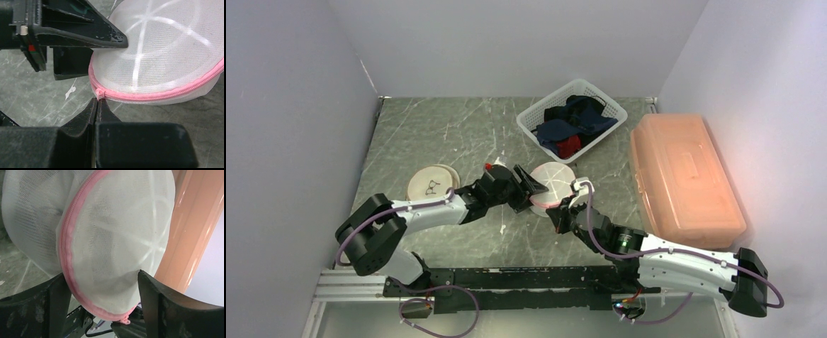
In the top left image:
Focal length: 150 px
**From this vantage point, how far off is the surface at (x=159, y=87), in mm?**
124

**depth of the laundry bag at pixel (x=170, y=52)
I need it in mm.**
128

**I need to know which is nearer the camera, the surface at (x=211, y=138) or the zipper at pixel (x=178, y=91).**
zipper at pixel (x=178, y=91)

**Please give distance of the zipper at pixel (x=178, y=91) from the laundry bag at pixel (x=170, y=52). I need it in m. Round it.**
0.03

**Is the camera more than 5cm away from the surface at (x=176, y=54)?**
yes

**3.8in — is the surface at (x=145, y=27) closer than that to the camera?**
no

